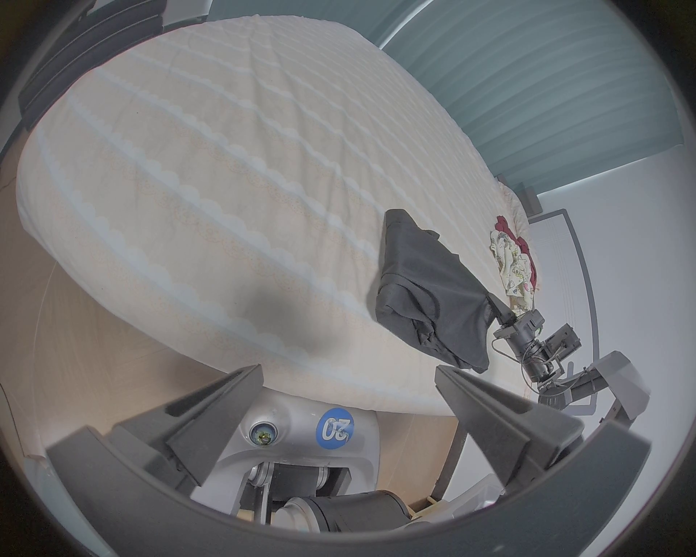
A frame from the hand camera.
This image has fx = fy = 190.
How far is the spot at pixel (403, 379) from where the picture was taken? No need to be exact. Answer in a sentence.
The camera sees the spot at pixel (403, 379) at a depth of 24 centimeters.
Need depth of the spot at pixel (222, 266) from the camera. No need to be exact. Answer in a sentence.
The z-distance from the camera to the spot at pixel (222, 266) is 15 centimeters.
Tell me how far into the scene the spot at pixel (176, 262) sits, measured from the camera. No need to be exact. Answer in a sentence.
In camera coordinates, the spot at pixel (176, 262) has a depth of 13 centimeters.
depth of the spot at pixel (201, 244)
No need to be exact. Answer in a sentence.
The spot at pixel (201, 244) appears at a camera distance of 14 centimeters.
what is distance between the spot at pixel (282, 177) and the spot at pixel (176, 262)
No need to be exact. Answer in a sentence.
The estimated distance from the spot at pixel (176, 262) to the spot at pixel (282, 177) is 14 centimeters.
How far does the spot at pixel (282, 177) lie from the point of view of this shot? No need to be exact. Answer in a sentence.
The spot at pixel (282, 177) lies at roughly 20 centimeters from the camera.
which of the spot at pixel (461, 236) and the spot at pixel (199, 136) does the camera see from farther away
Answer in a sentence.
Out of the spot at pixel (461, 236) and the spot at pixel (199, 136), the one further from the camera is the spot at pixel (461, 236).
